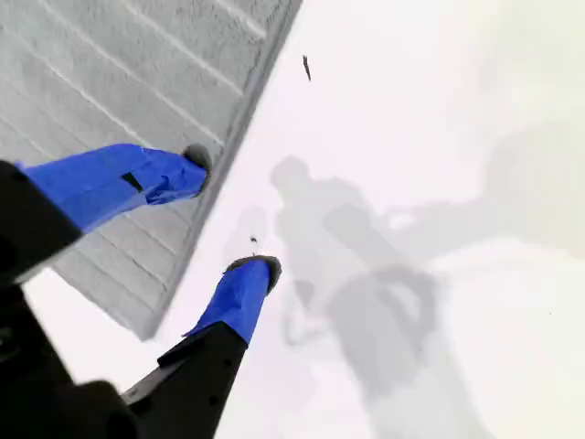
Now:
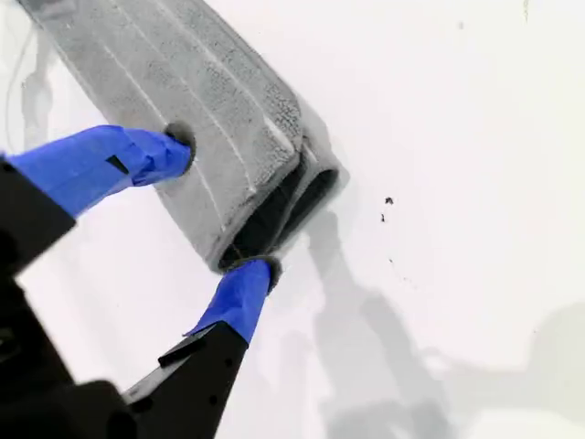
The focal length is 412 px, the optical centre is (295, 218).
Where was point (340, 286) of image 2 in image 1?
hidden
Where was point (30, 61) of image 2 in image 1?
out of view
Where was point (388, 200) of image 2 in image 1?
[253, 238]
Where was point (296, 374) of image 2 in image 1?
hidden
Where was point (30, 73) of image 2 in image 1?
out of view
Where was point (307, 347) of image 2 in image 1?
hidden
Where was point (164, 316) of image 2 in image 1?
[108, 349]
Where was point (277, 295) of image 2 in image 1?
[192, 323]
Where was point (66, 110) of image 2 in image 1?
out of view
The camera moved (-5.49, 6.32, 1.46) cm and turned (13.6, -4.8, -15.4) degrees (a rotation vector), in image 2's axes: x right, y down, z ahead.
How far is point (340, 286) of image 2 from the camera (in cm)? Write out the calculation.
Same point in image 1: hidden, so can't triangulate
Estimated depth ≈ 20.2 cm
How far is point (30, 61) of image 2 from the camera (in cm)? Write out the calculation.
Same point in image 1: out of view, so can't triangulate
Estimated depth ≈ 38.2 cm
